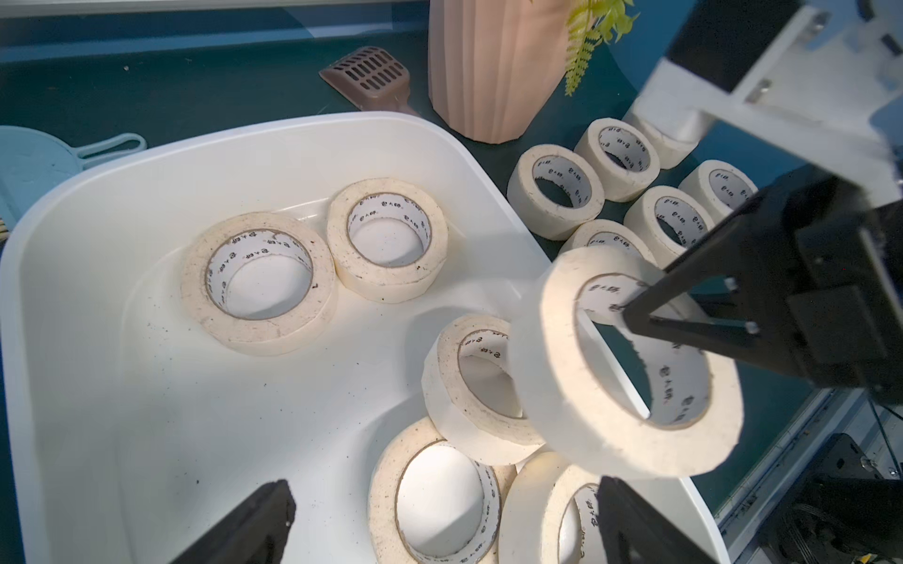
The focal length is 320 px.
- fingertip distance (the cream-beige masking-tape roll at pixel (678, 443)) (centimeters): 12.5
- Own-frame vertical gripper shift toward the art tape roll at pixel (377, 198): up
- fingertip plane to the art tape roll at pixel (377, 198) (centimeters): 26.1
- the art tape roll at pixel (377, 198) sideways correction (centimeters): left 7.0
